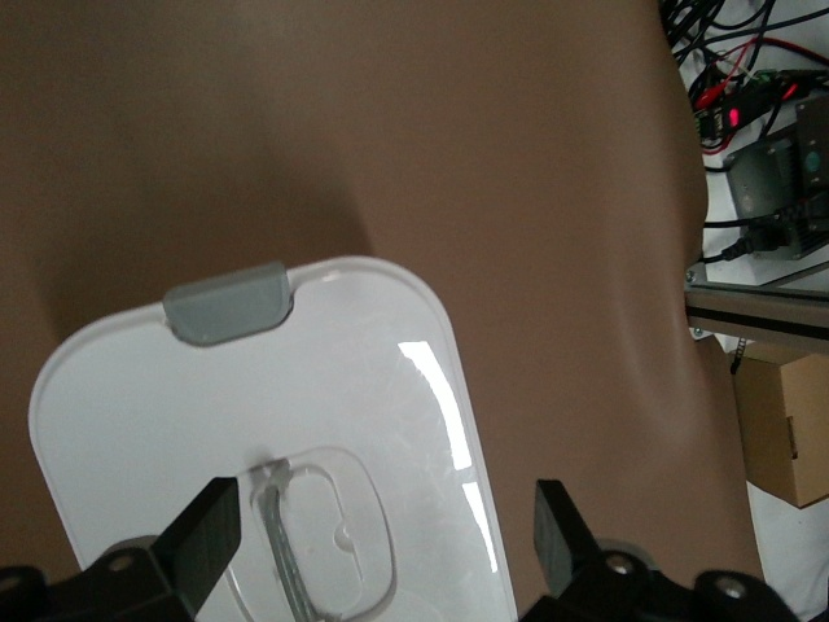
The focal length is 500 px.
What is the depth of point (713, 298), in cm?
48.7
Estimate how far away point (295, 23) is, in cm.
39.2
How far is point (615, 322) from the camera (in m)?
0.508
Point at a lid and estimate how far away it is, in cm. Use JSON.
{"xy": [157, 389], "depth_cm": 25.9}
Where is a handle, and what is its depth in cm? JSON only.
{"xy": [285, 560], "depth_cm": 29.3}
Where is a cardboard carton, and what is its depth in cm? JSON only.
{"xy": [784, 426], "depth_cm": 52.7}
